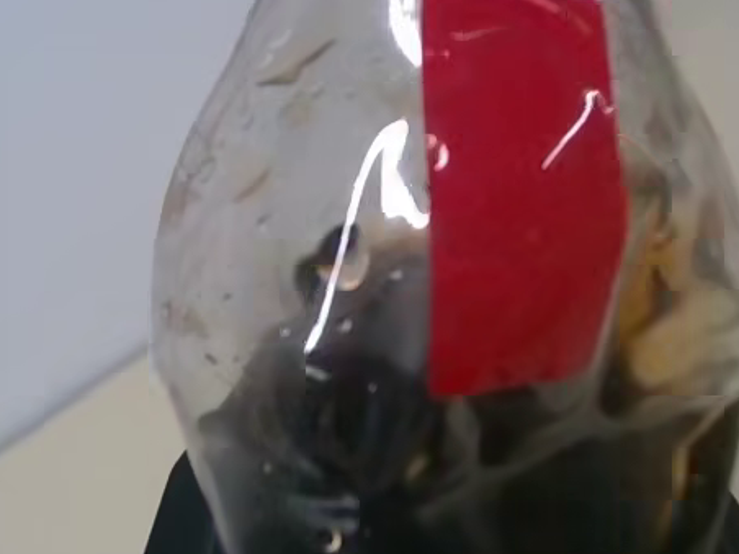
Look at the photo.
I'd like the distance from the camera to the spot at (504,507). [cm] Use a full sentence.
The camera sees the spot at (504,507) at a depth of 7.7 cm.
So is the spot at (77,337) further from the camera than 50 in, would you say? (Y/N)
N
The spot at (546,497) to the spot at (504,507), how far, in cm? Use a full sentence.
The vector from the spot at (546,497) to the spot at (504,507) has a length of 0.5 cm.
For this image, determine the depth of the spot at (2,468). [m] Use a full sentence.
Seen from the camera, the spot at (2,468) lies at a depth of 0.527 m.
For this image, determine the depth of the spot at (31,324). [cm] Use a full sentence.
Relative to the camera, the spot at (31,324) sits at a depth of 53.4 cm.
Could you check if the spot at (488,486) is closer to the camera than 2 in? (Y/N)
N
